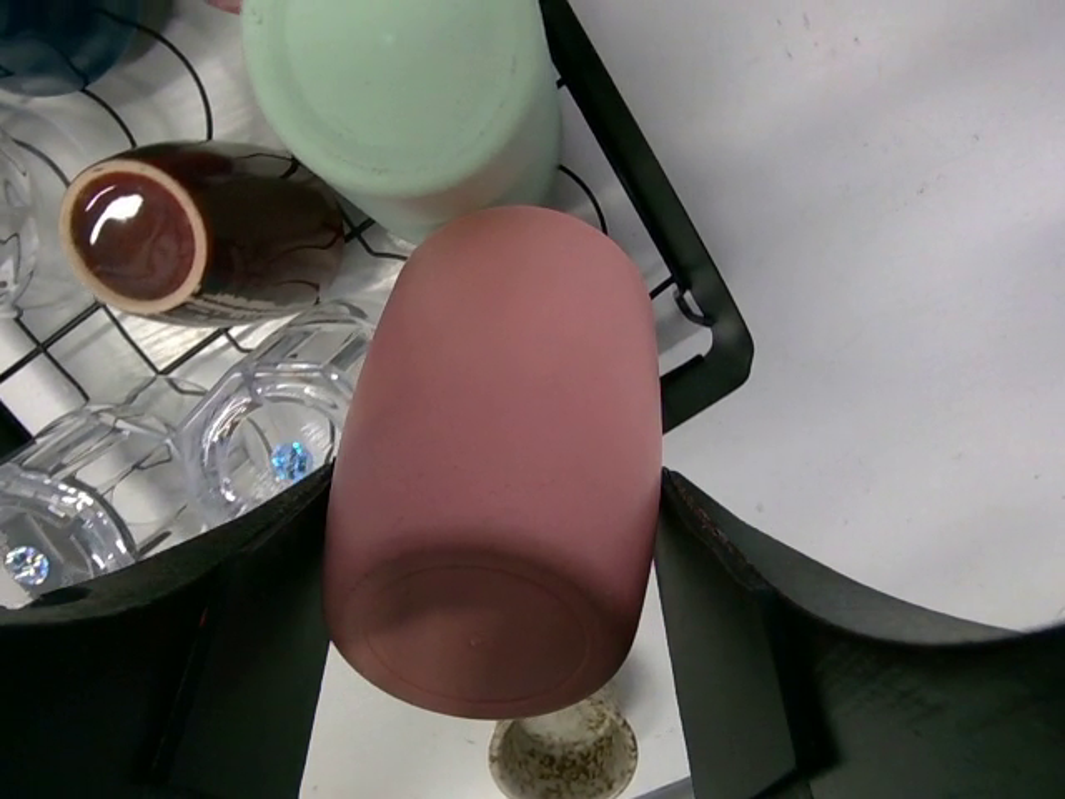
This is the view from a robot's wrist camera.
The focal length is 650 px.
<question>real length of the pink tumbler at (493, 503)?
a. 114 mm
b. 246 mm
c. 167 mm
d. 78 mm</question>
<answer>a. 114 mm</answer>
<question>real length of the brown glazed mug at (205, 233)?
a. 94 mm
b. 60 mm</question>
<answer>a. 94 mm</answer>
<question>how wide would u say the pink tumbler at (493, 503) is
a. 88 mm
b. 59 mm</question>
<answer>b. 59 mm</answer>
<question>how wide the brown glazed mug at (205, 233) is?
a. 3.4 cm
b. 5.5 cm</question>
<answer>b. 5.5 cm</answer>
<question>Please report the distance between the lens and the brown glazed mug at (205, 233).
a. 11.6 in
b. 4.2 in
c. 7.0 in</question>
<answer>c. 7.0 in</answer>
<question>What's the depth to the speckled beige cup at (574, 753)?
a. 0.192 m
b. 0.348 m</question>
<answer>b. 0.348 m</answer>
